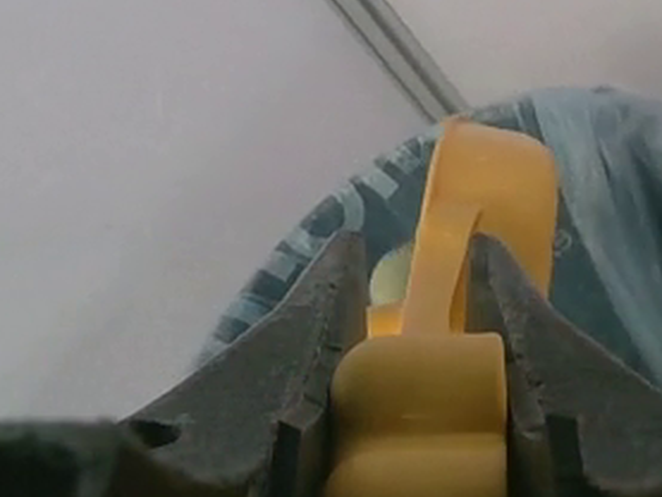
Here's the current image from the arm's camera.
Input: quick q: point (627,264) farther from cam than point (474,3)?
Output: no
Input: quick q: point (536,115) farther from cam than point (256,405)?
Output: yes
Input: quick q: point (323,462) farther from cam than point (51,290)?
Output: no
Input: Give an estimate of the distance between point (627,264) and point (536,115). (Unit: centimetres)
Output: 7.0
